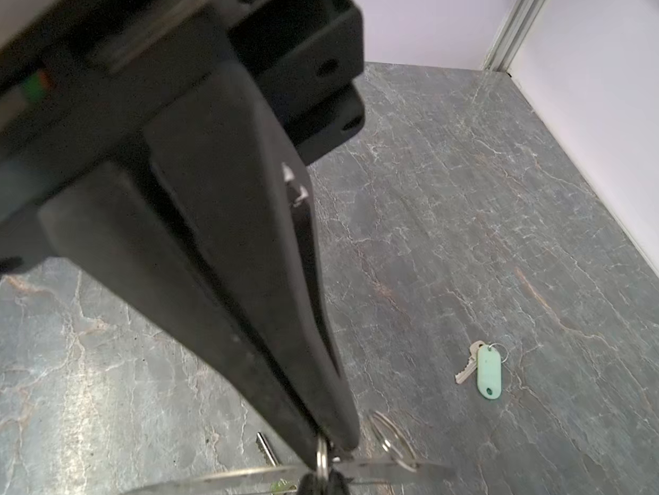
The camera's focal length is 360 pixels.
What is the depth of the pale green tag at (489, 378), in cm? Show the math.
Actual span: about 4.7 cm
Edges: (489, 346), (489, 398)
Span in the image = 398 - 346 = 52 px
Depth = focal length * actual span / span in the image = 360 * 4.7 / 52 = 32.5 cm
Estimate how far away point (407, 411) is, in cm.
30.4
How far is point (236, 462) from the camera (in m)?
0.27
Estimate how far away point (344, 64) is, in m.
0.07
